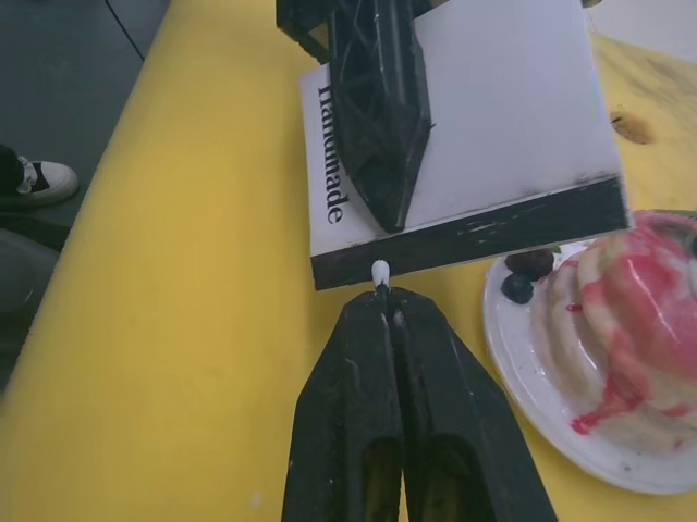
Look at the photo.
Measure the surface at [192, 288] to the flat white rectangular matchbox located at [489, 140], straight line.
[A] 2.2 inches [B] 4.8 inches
B
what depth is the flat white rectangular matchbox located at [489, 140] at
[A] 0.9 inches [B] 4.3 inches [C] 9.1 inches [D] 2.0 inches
B
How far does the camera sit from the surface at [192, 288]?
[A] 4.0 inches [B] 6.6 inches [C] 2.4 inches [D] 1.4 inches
B
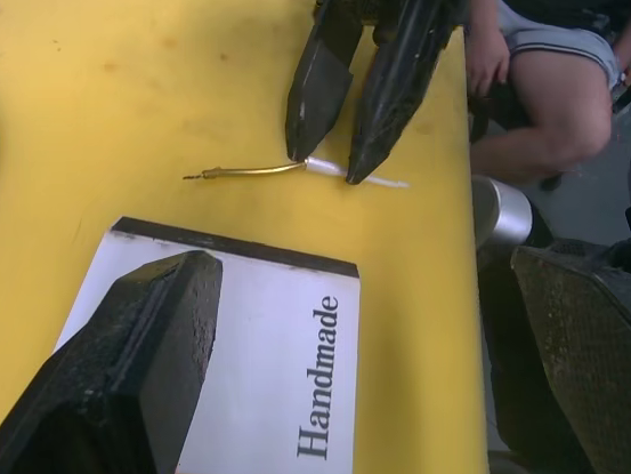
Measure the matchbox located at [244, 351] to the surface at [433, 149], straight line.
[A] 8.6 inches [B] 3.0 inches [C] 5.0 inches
C
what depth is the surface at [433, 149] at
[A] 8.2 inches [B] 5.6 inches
A
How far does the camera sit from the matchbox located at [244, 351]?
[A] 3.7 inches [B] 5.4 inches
B
